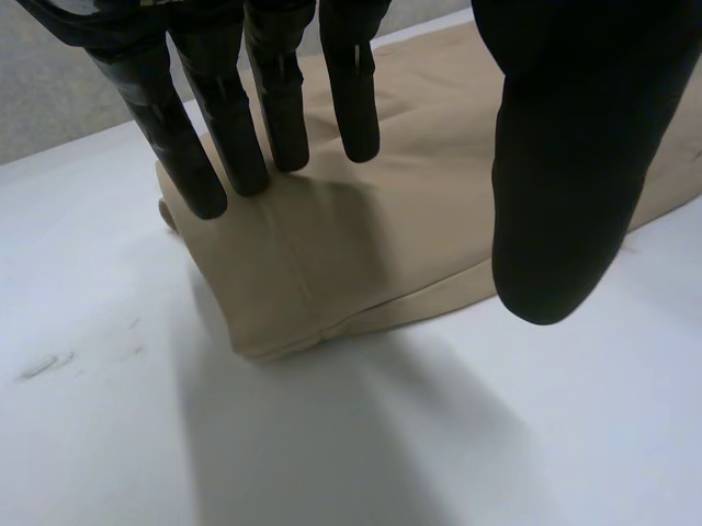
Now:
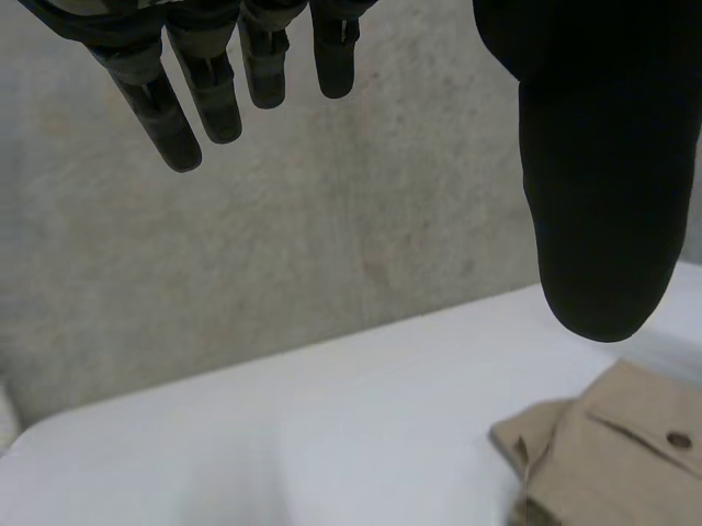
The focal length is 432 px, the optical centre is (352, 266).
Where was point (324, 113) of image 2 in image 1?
out of view
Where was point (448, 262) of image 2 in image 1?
out of view
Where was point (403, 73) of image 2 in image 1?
out of view
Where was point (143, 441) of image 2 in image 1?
[39, 179]
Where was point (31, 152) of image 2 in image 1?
out of view
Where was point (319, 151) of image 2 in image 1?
out of view
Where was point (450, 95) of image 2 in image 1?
out of view
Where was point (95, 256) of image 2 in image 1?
out of view
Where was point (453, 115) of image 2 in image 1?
out of view
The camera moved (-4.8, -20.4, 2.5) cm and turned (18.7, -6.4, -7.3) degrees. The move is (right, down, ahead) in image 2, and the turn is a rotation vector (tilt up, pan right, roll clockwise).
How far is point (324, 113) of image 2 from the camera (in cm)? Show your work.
Same point in image 1: out of view, so can't triangulate
Estimated depth ~ 67.8 cm
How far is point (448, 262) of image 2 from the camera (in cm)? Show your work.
Same point in image 1: out of view, so can't triangulate
Estimated depth ~ 80.3 cm
